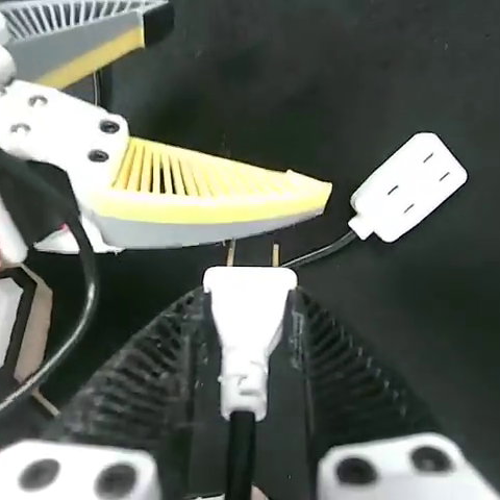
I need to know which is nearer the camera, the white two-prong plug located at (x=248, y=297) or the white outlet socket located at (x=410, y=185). The white two-prong plug
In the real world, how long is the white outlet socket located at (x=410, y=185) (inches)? 2.3 in
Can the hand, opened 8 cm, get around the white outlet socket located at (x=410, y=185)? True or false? True
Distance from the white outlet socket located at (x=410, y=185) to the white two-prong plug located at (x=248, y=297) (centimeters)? 12.3 cm
